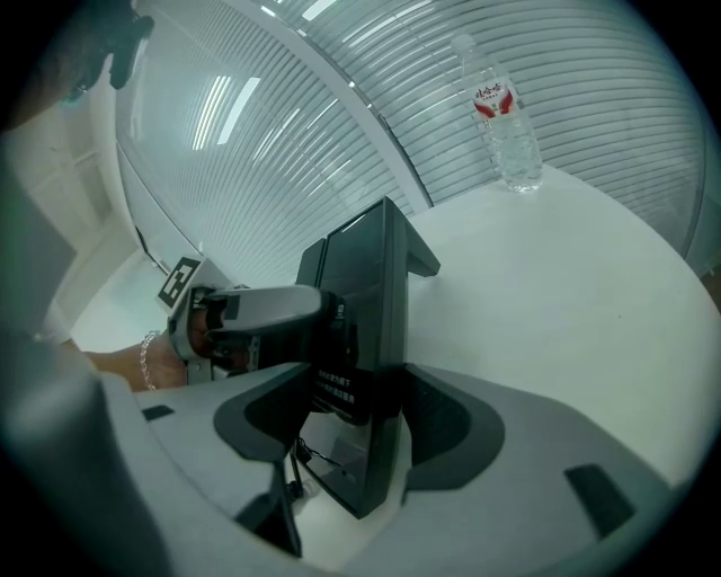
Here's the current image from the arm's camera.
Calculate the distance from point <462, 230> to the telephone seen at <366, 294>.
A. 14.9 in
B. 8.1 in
B

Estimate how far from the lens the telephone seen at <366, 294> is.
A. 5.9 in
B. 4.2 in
B

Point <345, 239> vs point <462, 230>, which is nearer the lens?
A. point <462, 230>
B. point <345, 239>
B

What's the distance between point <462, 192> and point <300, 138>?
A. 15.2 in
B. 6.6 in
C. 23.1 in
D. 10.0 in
A

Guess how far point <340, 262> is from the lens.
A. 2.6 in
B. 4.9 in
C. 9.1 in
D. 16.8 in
B

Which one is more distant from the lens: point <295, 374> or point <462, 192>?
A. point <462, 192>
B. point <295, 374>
A

